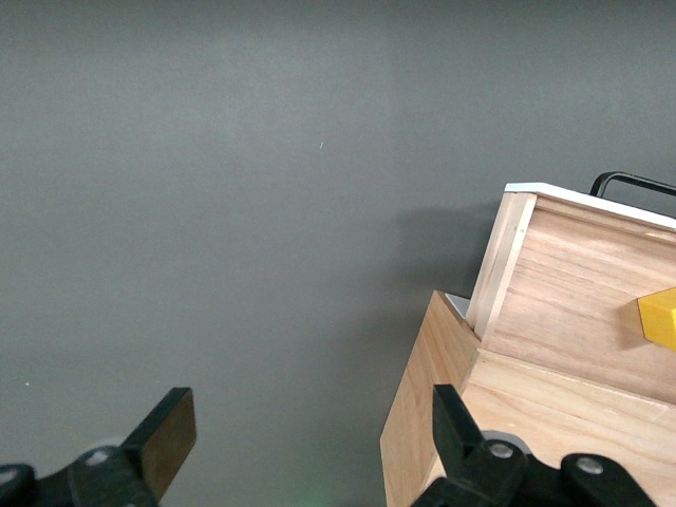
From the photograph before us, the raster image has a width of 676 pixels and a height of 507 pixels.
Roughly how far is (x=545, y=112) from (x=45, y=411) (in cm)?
86.2

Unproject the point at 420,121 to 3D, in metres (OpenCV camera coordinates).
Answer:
(0.104, -0.178, 0.536)

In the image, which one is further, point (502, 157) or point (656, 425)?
point (502, 157)

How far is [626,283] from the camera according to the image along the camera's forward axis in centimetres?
44.6

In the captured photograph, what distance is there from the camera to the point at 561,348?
462 millimetres

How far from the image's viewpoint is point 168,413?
0.129 meters

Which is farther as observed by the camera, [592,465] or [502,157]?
[502,157]

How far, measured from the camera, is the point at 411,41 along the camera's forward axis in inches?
20.28

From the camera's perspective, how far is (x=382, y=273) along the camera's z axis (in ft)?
1.910

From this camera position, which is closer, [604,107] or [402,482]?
[402,482]

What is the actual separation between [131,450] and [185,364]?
0.549 m

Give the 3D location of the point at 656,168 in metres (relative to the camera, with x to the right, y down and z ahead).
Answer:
(0.421, -0.120, 0.542)

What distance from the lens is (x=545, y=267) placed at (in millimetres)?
448

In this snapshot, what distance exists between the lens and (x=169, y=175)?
0.559 m

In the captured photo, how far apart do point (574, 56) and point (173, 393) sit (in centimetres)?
59.6

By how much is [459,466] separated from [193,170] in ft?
1.746

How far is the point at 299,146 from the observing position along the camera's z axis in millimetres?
546

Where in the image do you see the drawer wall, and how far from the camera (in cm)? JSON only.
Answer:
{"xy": [590, 300], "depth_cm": 45.2}
